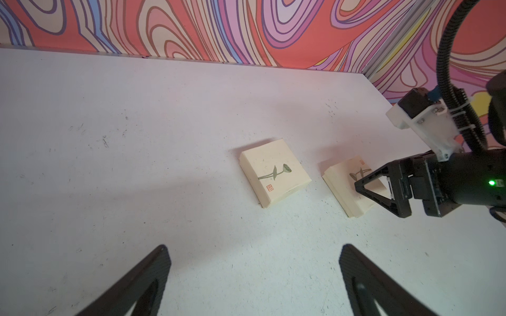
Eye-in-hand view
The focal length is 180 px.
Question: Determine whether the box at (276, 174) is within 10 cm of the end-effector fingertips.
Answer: No

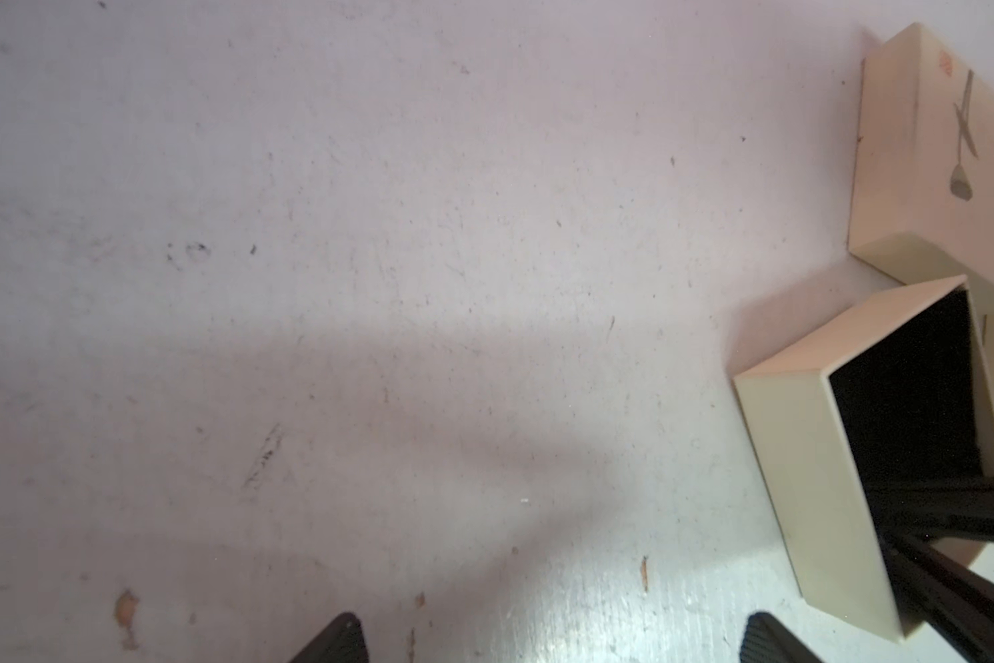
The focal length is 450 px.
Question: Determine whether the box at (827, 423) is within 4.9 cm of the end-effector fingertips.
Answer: No

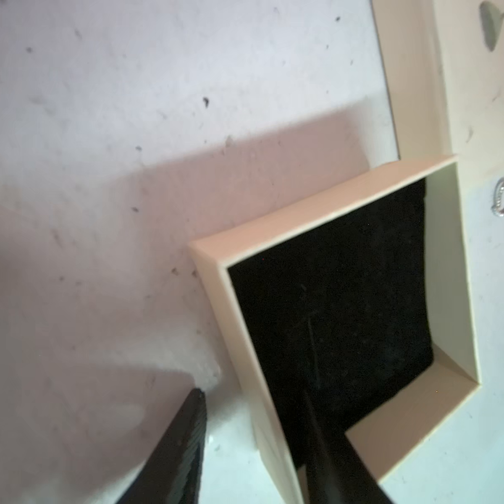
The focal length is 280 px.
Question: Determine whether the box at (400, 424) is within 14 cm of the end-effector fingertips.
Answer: Yes

